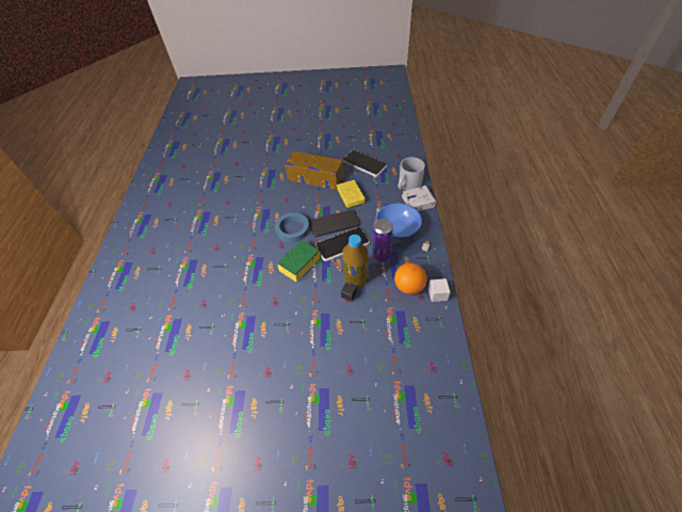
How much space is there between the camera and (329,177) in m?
1.287

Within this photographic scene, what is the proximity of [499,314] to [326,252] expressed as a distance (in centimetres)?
92.8

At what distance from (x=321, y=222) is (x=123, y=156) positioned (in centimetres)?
190.4

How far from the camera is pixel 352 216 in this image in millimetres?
1233

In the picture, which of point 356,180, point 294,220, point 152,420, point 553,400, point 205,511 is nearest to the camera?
point 205,511

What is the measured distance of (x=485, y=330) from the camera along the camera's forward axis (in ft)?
5.348

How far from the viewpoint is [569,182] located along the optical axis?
2.135m

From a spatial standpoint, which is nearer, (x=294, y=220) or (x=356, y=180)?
(x=294, y=220)

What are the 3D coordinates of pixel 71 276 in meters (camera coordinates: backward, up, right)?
(-1.912, -0.102, -1.320)

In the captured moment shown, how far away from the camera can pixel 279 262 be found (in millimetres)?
1097

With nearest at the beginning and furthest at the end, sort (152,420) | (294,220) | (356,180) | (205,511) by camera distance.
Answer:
1. (205,511)
2. (152,420)
3. (294,220)
4. (356,180)

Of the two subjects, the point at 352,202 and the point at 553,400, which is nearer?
the point at 352,202

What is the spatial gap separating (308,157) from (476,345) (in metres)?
1.001

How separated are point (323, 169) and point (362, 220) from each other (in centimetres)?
22.0

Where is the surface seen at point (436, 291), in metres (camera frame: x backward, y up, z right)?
(-1.008, -0.092, 0.247)

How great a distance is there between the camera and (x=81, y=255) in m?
1.993

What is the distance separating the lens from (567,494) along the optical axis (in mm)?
1265

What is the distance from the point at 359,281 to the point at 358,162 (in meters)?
0.525

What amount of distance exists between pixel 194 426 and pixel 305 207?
2.320 feet

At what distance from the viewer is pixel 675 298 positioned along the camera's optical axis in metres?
1.676

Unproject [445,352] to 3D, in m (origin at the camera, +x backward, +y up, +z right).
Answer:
(-0.951, -0.235, 0.256)

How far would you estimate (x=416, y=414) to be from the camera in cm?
86.7
